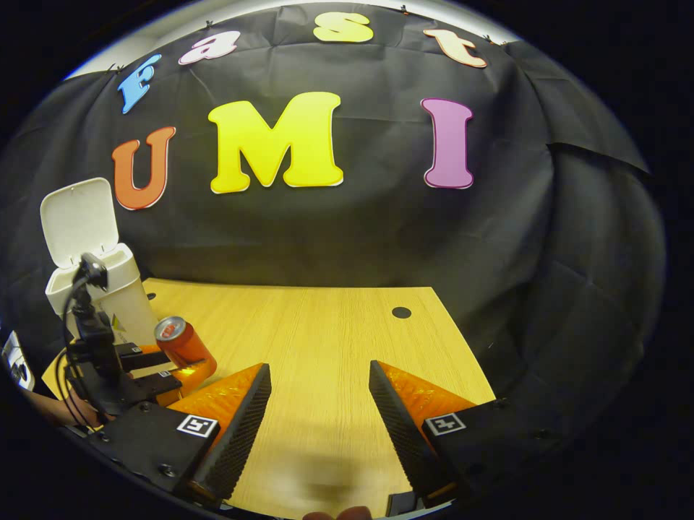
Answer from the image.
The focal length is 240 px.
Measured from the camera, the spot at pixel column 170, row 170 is 49 cm away.
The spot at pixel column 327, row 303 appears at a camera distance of 66 cm.
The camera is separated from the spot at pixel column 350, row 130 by 50 cm.
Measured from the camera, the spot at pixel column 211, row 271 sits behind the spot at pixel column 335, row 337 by 15 cm.
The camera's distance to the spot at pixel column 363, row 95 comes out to 46 cm.
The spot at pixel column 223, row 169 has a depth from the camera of 52 cm.
